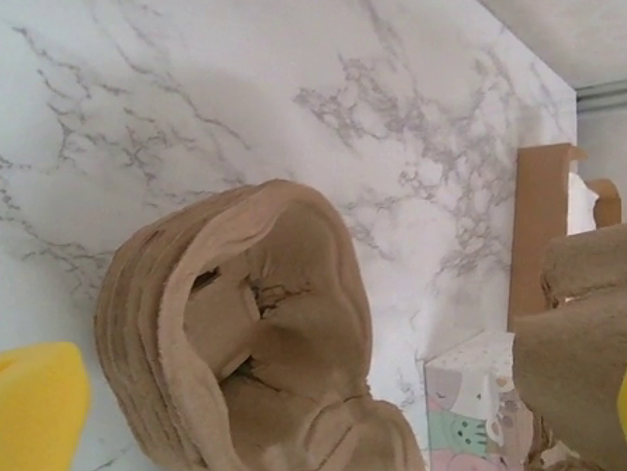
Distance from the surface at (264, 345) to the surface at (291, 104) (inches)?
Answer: about 5.8 in
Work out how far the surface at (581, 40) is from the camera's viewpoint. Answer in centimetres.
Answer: about 63.5 cm
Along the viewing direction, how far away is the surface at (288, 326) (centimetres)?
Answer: about 26.0 cm
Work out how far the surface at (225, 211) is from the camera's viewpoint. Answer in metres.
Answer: about 0.190 m
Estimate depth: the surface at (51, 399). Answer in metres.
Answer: about 0.089 m
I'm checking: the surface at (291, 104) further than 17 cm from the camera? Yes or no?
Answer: yes
